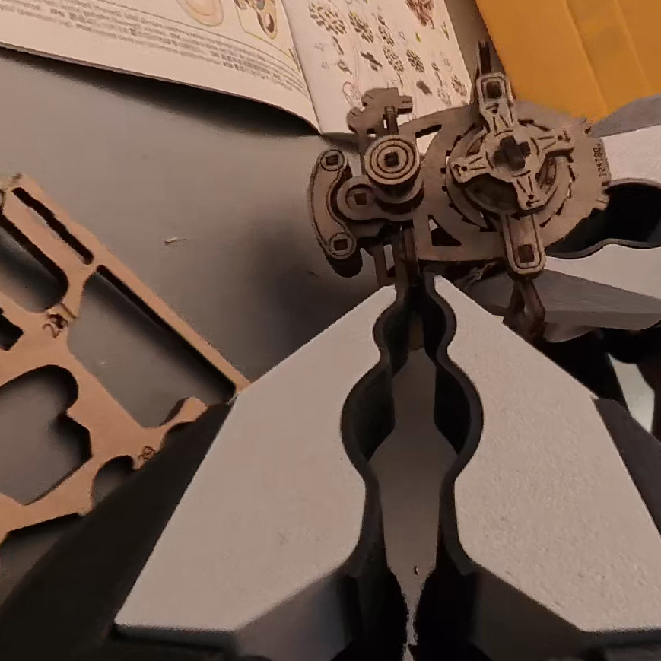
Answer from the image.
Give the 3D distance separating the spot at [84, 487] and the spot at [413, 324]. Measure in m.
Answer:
0.076 meters.
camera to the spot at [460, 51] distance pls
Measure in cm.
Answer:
33.0 centimeters.
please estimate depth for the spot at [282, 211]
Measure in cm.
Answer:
17.7 centimeters.
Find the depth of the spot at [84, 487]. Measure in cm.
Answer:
11.1 centimeters.
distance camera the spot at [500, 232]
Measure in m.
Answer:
0.139 meters.
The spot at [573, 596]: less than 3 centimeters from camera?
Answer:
No.
